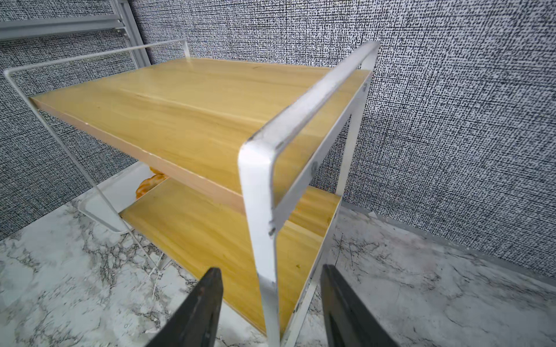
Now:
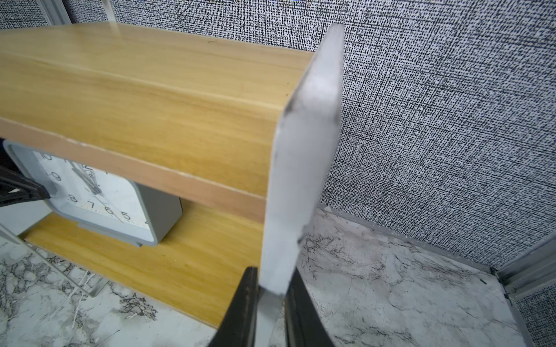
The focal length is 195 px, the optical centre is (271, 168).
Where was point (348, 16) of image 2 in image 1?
[388, 23]
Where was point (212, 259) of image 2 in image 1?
hidden
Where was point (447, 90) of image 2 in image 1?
[510, 84]
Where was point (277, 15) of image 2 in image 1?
[317, 31]
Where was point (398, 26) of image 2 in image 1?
[444, 25]
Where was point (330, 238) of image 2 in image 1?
[376, 243]
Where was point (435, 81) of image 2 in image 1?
[494, 76]
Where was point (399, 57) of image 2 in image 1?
[447, 55]
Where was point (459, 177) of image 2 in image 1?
[535, 181]
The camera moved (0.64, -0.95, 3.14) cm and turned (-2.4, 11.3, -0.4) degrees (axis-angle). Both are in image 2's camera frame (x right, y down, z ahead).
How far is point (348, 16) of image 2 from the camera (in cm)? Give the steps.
Match in image 1: (388, 23)
Lens distortion: small, but non-square pixels can throw off triangulation
Estimated depth ≈ 31.0 cm
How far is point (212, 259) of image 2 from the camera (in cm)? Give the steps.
Match in image 1: hidden, so can't triangulate
Estimated depth ≈ 21.8 cm
